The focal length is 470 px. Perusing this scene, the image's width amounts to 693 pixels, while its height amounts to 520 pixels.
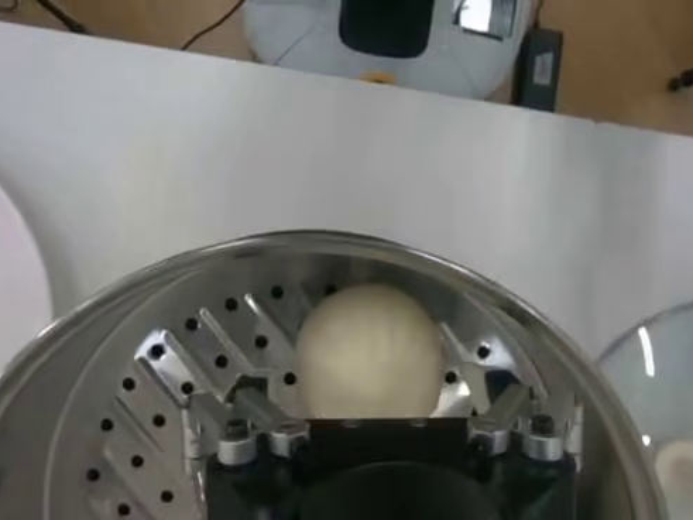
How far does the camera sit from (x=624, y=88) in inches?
46.38

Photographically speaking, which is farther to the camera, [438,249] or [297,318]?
[438,249]

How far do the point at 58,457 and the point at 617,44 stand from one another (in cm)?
141.3

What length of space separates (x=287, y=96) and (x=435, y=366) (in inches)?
10.41

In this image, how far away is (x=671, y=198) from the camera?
1.329 feet

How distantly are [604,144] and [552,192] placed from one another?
0.06 m

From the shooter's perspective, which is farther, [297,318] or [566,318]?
[566,318]

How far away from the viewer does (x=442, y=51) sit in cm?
92.6

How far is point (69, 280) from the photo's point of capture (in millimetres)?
375

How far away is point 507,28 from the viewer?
3.080 ft

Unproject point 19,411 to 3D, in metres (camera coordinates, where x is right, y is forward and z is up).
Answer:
(-0.138, 0.197, -0.064)

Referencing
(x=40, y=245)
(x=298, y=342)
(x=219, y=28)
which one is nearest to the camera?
(x=298, y=342)

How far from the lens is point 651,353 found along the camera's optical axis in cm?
40.1

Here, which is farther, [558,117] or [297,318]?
[558,117]

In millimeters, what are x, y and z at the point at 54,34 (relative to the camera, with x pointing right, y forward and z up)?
(-229, 370, 177)

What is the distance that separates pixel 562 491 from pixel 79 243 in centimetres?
37.6

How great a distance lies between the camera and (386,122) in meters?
0.39

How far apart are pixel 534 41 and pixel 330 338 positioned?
1174 mm

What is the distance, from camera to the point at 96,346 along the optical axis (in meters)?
0.23

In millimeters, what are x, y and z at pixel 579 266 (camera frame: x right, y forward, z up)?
(202, 401, -6)

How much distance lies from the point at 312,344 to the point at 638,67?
134.0cm

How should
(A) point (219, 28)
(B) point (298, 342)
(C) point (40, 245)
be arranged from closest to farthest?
(B) point (298, 342) → (C) point (40, 245) → (A) point (219, 28)

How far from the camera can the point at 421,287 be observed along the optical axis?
9.51 inches
